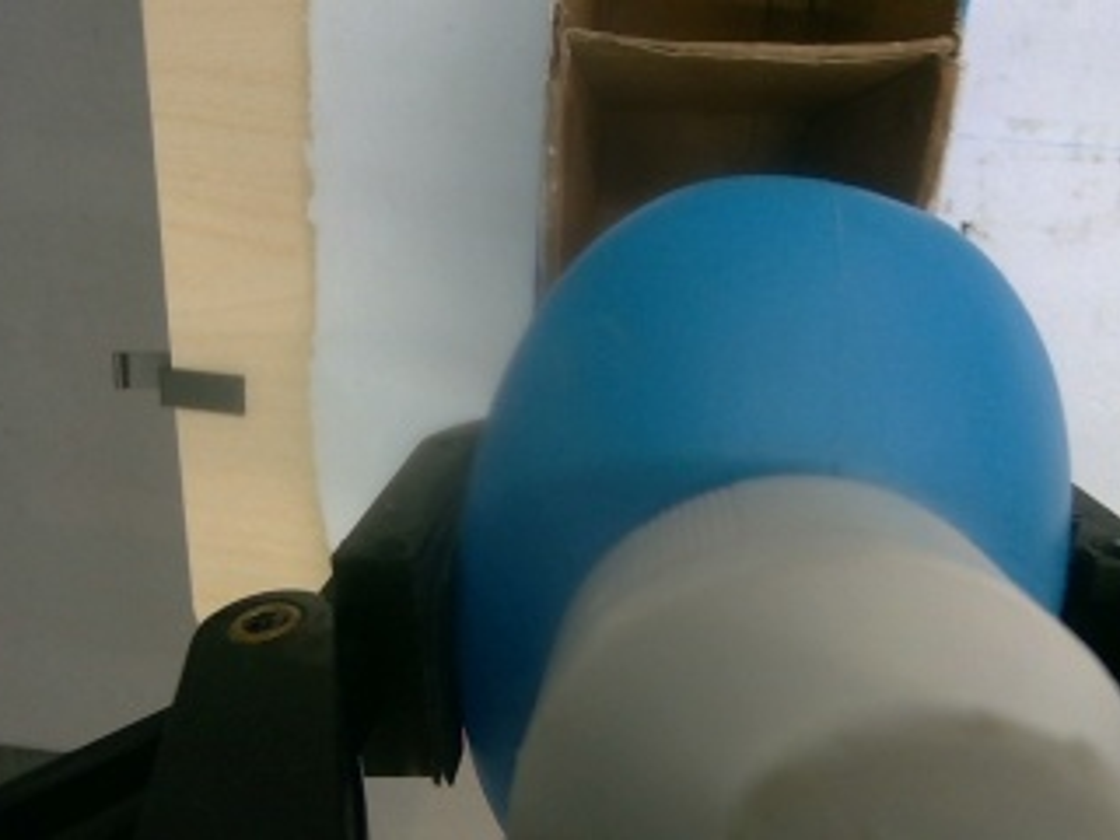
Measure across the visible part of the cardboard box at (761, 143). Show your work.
True size ≈ 9.8 cm
Endpoints: (547, 143), (943, 143)
Apparent size = 943 - 547 = 396 px
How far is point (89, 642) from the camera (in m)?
1.131
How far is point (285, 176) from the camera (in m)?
0.365
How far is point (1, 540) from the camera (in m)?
1.092
